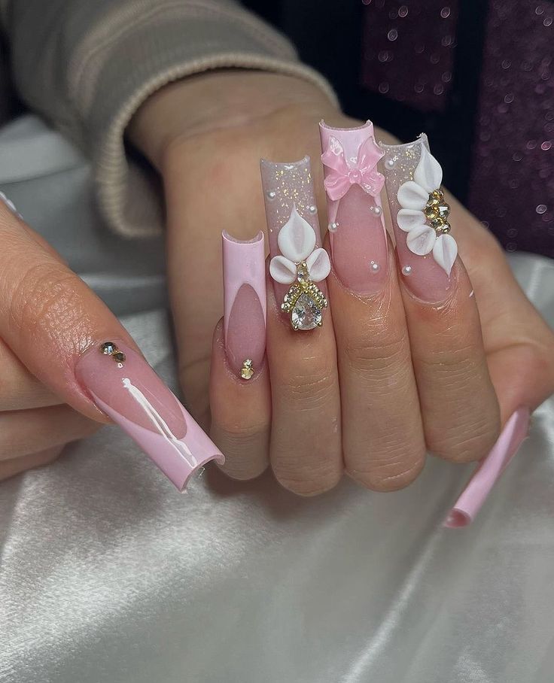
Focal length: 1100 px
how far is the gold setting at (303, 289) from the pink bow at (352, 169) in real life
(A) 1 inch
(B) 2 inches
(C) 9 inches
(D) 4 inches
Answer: A
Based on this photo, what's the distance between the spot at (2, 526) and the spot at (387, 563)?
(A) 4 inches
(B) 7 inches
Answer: A
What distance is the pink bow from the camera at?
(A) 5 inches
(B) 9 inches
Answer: B
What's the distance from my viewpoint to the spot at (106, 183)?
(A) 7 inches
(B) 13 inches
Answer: B
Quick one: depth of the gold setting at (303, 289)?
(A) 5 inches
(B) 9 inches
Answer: B
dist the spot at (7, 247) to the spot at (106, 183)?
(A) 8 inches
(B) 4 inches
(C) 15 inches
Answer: B
